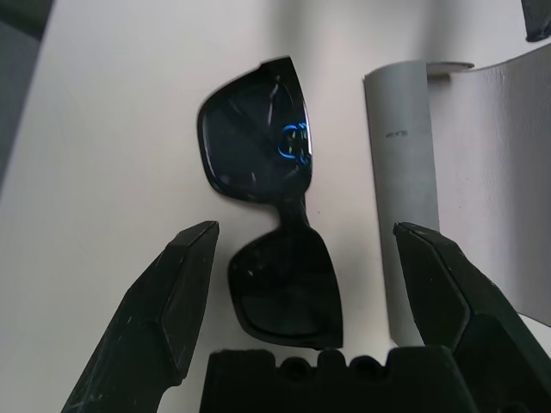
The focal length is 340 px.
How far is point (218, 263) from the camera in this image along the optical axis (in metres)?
0.174

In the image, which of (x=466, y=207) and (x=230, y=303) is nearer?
(x=230, y=303)

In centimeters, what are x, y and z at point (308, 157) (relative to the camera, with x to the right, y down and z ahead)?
(1.8, -2.3, 16.9)

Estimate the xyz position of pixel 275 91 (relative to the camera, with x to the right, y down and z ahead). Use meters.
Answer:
(0.002, -0.054, 0.163)

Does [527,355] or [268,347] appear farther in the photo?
[268,347]

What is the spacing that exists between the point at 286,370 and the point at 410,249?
0.226 ft

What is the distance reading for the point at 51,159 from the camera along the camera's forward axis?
147 millimetres

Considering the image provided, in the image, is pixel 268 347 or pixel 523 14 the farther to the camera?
pixel 523 14

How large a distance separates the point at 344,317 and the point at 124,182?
0.140 meters

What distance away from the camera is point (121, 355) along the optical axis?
68mm

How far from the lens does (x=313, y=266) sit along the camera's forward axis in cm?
17.2

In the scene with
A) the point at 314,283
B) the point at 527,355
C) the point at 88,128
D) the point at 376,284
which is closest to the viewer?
the point at 527,355

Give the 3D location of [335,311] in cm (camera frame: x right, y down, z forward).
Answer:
(3.3, 5.6, 17.6)

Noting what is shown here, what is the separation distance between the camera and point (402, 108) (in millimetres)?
175

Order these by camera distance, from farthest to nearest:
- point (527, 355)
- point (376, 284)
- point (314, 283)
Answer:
point (376, 284) → point (314, 283) → point (527, 355)

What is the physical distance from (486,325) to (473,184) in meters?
0.162

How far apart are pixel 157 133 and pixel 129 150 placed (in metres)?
0.015

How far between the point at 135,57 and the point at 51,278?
107mm

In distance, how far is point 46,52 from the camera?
14.4 cm

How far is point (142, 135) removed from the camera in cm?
15.8

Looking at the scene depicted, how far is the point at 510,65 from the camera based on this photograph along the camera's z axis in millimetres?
196

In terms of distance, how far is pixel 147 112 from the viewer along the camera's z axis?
0.158m

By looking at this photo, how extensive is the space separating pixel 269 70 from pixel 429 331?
13.0 cm
